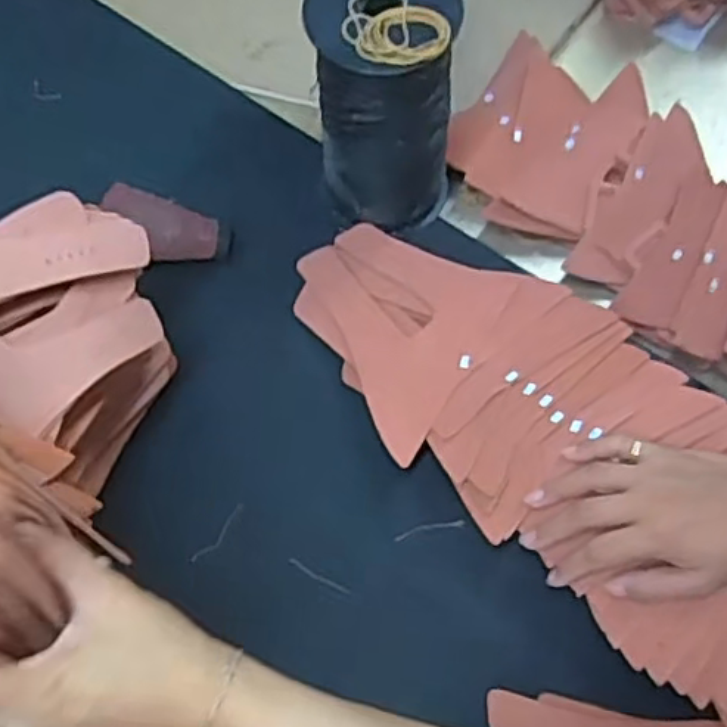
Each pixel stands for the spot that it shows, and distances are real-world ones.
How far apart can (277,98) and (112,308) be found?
0.310 metres

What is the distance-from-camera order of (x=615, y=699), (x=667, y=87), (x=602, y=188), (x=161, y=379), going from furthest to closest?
(x=667, y=87) → (x=602, y=188) → (x=161, y=379) → (x=615, y=699)

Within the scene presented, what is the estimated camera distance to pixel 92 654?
34.5cm

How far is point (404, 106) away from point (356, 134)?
0.134ft

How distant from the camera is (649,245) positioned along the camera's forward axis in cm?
68.1

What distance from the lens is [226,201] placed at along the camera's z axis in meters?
0.691

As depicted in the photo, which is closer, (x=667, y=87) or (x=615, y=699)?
(x=615, y=699)

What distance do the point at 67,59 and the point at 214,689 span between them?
0.576m

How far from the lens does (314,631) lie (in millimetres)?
555

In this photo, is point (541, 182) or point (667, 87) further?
point (667, 87)

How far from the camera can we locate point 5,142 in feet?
2.375

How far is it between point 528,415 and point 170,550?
0.264 metres

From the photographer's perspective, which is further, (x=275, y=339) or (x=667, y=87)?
(x=667, y=87)

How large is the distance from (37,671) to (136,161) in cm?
46.8

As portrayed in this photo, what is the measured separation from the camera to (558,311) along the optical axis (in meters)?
0.600

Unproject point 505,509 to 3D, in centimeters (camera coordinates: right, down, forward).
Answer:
(9.4, 9.8, 54.9)

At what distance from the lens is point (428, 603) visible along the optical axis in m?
0.567

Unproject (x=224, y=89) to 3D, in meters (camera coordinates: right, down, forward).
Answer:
(-0.112, -0.217, 0.751)

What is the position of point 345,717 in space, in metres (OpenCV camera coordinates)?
(-0.008, 0.159, 0.362)

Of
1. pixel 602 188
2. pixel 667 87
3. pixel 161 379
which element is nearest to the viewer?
pixel 161 379

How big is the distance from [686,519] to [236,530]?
300 mm

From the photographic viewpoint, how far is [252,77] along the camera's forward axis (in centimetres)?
80.3

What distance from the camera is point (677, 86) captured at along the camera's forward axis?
79.1 cm
